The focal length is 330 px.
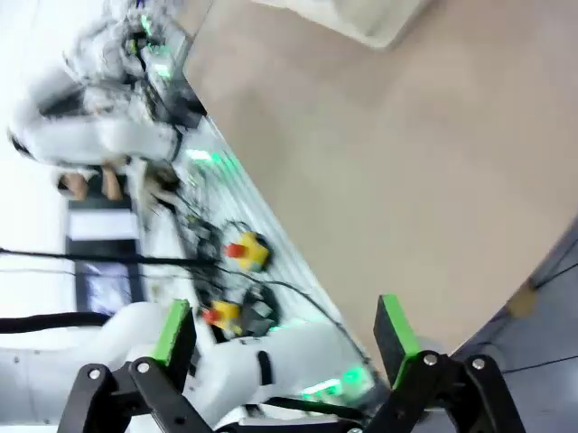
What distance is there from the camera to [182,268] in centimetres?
118.1

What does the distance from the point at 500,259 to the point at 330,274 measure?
0.230 m

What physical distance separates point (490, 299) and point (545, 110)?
0.623 ft

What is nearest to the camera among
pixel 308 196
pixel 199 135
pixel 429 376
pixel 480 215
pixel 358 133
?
pixel 429 376

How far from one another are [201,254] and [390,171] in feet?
2.754

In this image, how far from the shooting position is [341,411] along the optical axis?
1.788 feet

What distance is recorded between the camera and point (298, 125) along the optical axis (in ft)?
1.714

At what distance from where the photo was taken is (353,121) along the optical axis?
1.406ft

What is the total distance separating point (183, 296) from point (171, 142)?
1.844ft

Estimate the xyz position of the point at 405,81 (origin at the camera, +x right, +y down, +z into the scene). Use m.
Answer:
(0.144, -0.175, 0.364)

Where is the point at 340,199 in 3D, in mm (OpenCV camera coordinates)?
(67, -31, 437)

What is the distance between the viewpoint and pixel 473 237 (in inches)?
11.32

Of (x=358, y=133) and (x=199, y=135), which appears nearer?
(x=358, y=133)

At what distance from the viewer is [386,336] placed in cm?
11.7

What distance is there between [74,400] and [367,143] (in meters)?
0.404

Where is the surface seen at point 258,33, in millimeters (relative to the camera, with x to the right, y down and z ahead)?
(-72, -438, 671)

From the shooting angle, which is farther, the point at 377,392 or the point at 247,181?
the point at 247,181

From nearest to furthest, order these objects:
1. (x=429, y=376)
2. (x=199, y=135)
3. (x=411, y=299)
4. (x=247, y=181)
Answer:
(x=429, y=376) → (x=411, y=299) → (x=247, y=181) → (x=199, y=135)

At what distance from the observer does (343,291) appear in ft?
1.367

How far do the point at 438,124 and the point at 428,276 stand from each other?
0.549ft

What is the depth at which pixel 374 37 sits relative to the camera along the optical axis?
14.93 inches

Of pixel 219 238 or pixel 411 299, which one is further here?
pixel 219 238

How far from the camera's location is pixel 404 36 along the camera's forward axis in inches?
14.33
